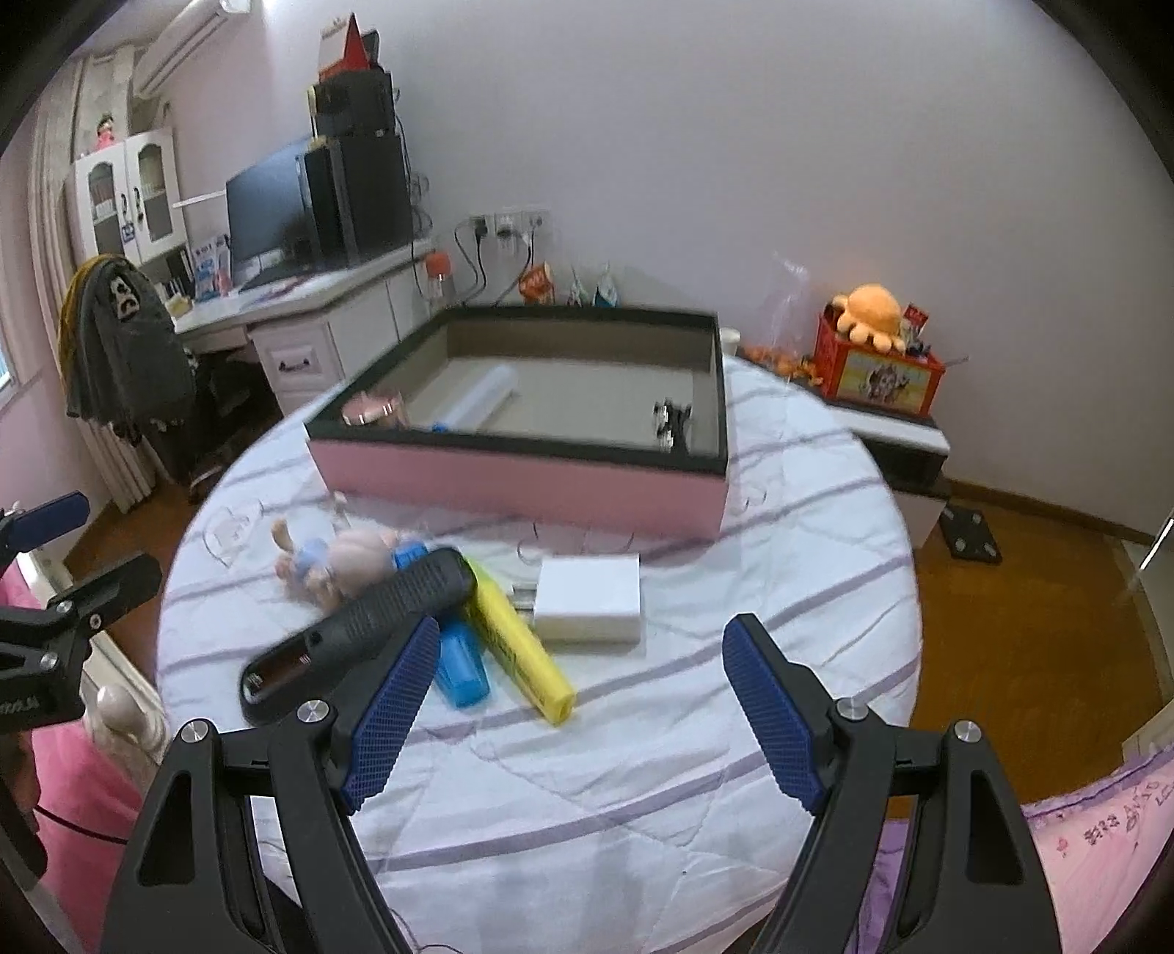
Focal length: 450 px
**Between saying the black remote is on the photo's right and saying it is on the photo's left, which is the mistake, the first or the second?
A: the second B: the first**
B

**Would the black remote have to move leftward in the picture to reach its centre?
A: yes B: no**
B

